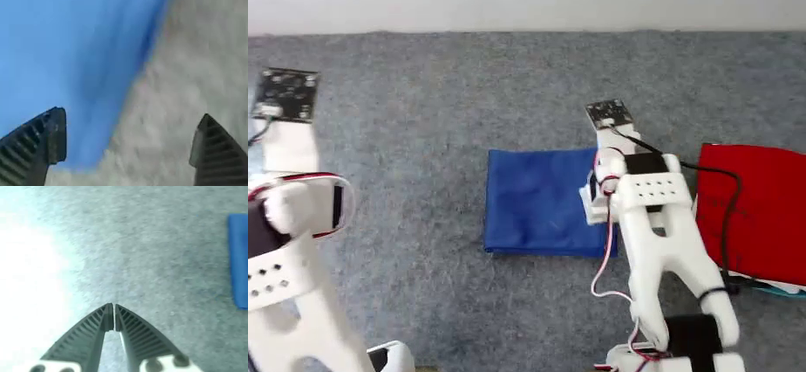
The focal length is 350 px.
From the camera's point of view, is the point at [108, 61] more than 3.9 inches away? (Y/N) Y
From the camera's point of view, is the point at [233, 153] more than 2 inches away? (Y/N) Y
From the camera's point of view, is the point at [139, 1] more than 3.7 inches away? (Y/N) Y
From the camera's point of view, is the point at [132, 70] more than 4.3 inches away? (Y/N) Y
From the camera's point of view, is the point at [156, 112] more than 20 inches away? (Y/N) N
